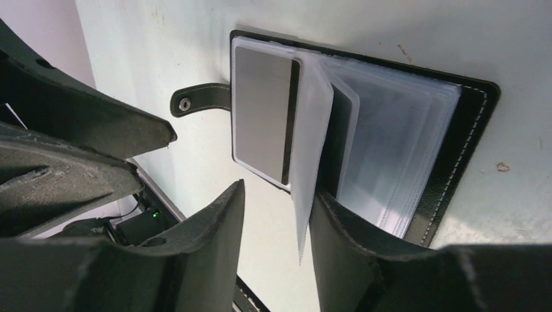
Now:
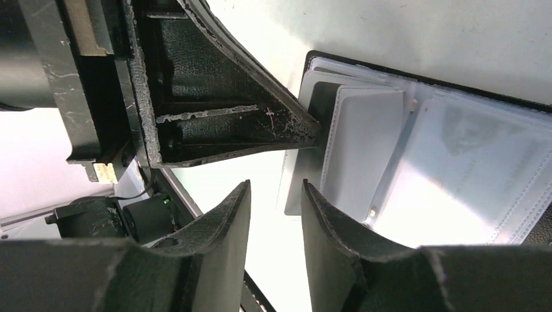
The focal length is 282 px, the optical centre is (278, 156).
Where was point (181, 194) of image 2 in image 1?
[169, 205]
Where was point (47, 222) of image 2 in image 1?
hidden
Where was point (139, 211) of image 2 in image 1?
[130, 228]
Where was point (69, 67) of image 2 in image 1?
out of view
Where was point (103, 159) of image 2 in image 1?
moved
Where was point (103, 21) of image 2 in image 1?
out of view
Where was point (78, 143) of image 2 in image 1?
moved
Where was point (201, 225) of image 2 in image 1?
on the gripper
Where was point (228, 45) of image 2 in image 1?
moved
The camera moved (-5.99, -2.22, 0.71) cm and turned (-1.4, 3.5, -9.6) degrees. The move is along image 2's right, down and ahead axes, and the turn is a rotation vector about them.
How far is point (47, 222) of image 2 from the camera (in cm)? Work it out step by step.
In image 1: hidden, so can't triangulate
Depth ~ 31.1 cm
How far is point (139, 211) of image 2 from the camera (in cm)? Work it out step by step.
In image 1: (130, 228)
Lens distortion: small
Corrected for the turn = (130, 228) rotated by (1.4, -3.5, 9.6) degrees = (98, 195)
Parallax in x = 98 - 139 = -41 px
Pixels from centre = 98 - 278 = -180 px
Depth = (focal length * move right - pixels from centre * move ahead) / parallax = (282 * (-5.99) - (-180) * 0.71) / (-41) = (-1689.18 - (-127.8)) / (-41) = -1561.38 / (-41) = 38.1 cm
